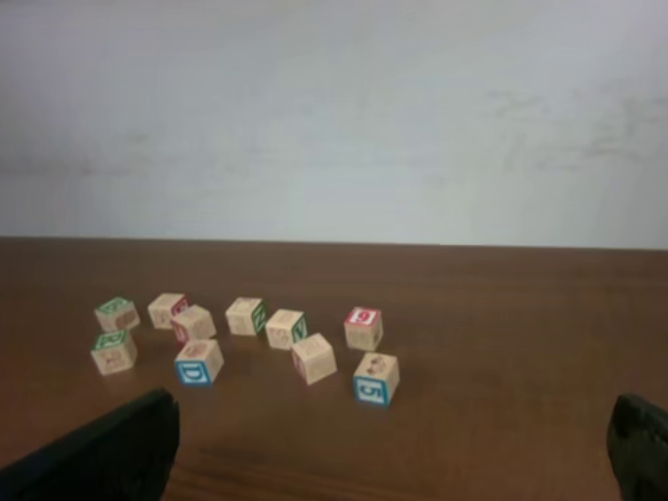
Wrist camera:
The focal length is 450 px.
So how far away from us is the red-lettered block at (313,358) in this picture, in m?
0.41
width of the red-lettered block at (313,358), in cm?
4
